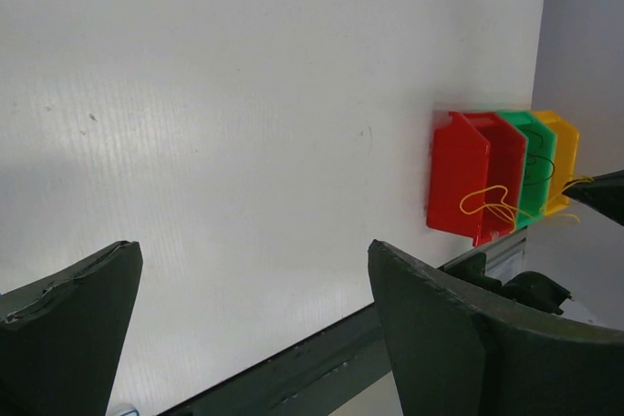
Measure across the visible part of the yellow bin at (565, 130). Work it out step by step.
Actual size ≈ 17.6 cm
Opposite edges: (554, 112), (566, 206)
Size in pixels = √((566 - 554)² + (206 - 112)²) = 95 px
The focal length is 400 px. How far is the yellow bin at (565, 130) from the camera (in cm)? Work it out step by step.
Depth = focal length · actual size / size in pixels = 400 · 17.6 / 95 = 74.1 cm
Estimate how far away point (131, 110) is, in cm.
30.3
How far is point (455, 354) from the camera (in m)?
0.08
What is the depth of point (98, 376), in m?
0.11
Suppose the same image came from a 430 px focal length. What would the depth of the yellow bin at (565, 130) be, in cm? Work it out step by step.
Depth = focal length · actual size / size in pixels = 430 · 17.6 / 95 = 79.7 cm
